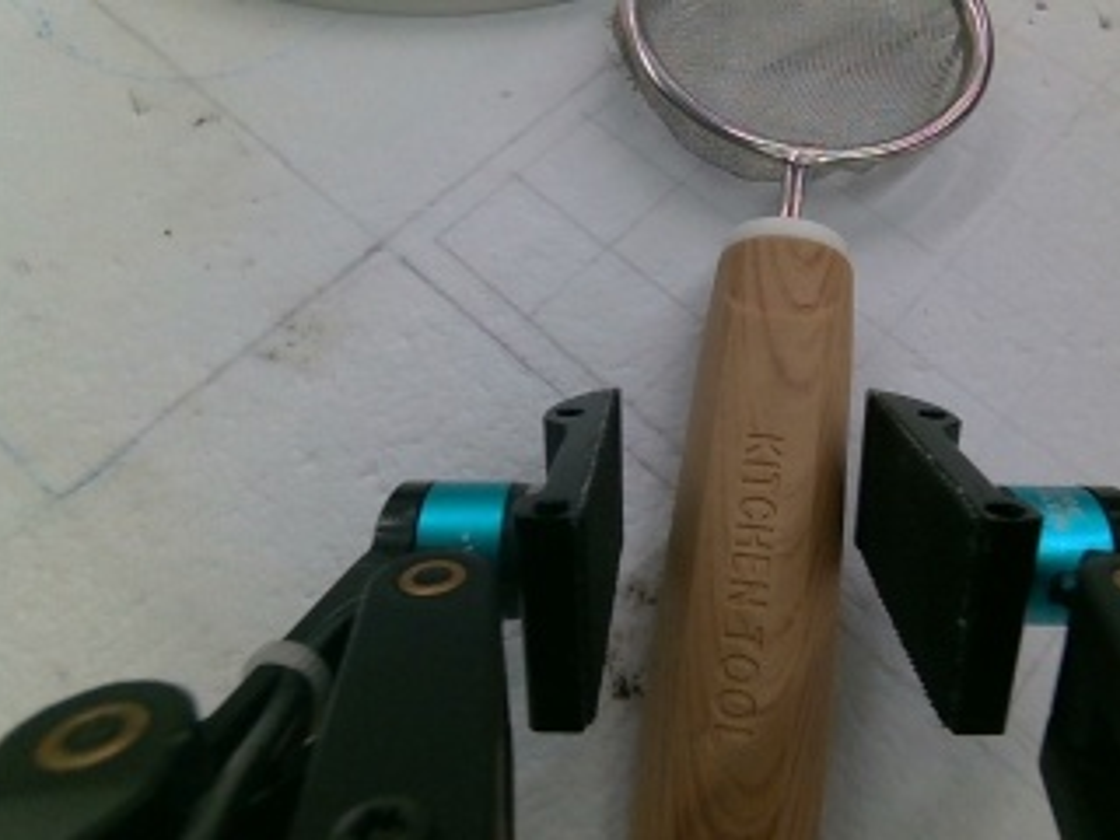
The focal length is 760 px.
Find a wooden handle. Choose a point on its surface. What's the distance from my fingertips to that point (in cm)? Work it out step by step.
Where the fingertips would meet: at (737, 470), depth ≈ 11.4 cm
Wooden handle: at (729, 778), depth ≈ 8.9 cm
Ahead = object depth - fingertip depth = 8.9 - 11.4 = -2.5 cm
Right of the fingertips ≈ -0.3 cm
Down from the fingertips ≈ 3.5 cm
Distance = √(ahead² + right² + down²) = √((-2.5)² + (-0.3)² + 3.5²) = 4.3 cm
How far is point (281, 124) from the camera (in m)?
0.145
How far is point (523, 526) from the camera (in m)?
0.072
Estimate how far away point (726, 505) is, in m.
0.102
